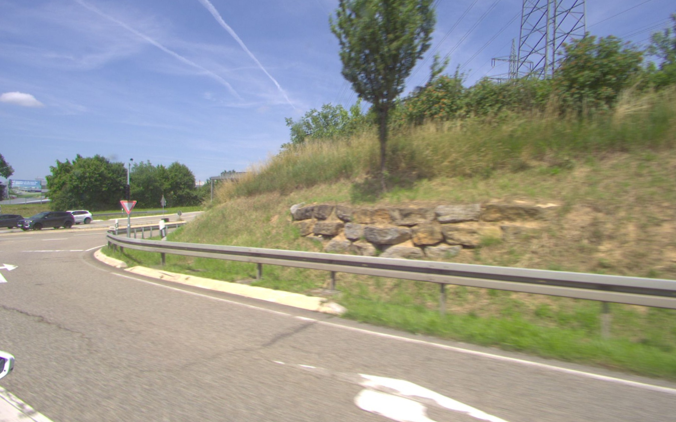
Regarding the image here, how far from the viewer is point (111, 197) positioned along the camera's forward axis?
64.8m

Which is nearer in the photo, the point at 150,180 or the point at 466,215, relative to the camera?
the point at 466,215

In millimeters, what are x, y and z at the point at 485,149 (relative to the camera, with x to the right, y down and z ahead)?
(3776, -1514, 9401)

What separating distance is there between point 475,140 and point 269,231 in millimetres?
6694

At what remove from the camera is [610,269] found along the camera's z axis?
233 inches

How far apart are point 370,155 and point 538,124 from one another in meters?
4.91

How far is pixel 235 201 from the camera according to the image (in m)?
17.2

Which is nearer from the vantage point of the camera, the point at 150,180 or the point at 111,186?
the point at 111,186

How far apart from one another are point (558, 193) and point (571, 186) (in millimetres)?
450

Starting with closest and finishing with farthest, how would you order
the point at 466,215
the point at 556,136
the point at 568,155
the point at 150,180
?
the point at 466,215 < the point at 568,155 < the point at 556,136 < the point at 150,180

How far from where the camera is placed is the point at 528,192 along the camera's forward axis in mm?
7715

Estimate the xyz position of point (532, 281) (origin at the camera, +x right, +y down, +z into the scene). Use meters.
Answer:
(2.53, 0.88, 4.78)

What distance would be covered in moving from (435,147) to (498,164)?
7.01ft

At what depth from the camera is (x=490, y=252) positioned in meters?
7.19

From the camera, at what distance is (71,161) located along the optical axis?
62344mm

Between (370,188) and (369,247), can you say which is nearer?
(369,247)

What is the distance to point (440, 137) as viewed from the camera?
35.5ft

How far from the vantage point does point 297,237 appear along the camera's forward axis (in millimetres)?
10535

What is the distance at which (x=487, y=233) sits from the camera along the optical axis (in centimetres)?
734

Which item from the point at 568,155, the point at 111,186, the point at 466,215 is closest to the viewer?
the point at 466,215

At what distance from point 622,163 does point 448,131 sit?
15.4 ft

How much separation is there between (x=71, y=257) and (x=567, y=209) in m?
16.3

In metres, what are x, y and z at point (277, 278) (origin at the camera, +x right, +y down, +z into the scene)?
(-1.26, 1.37, 7.71)
